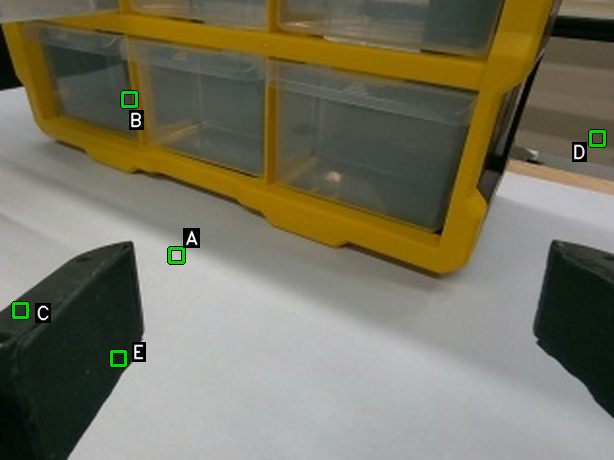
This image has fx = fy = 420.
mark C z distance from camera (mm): 64
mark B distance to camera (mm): 325
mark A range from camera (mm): 251
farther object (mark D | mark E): mark D
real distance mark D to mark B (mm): 1346
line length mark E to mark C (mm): 23
